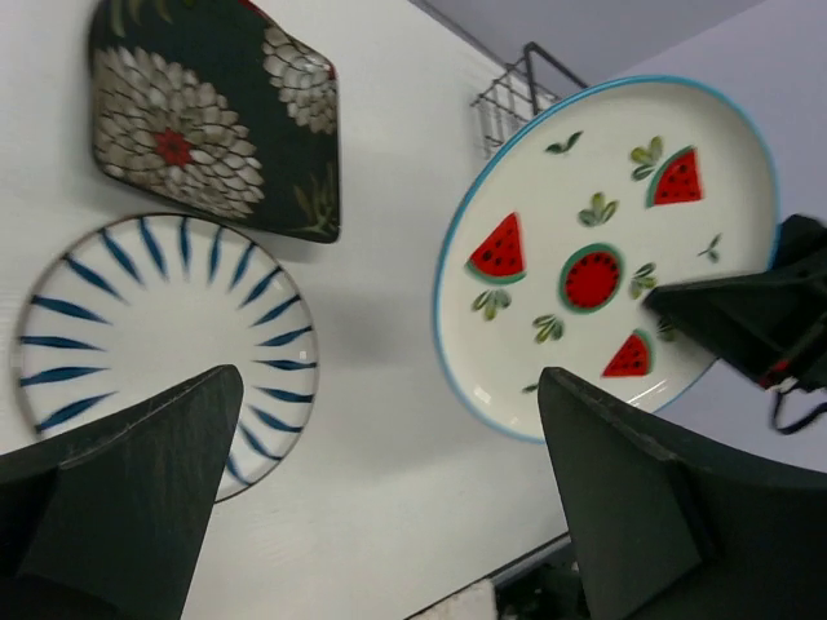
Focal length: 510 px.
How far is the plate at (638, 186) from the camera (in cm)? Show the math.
Physical size ≈ 19.5 cm
Edge pixels: (502, 429), (701, 83)
Size in pixels = sqrt((701 - 502)^2 + (429 - 83)^2) = 399 px
Depth = focal length * physical size / size in pixels = 510 * 19.5 / 399 = 24.9 cm
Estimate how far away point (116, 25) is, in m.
0.32
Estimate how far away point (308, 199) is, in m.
0.42
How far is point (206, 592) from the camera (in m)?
0.33
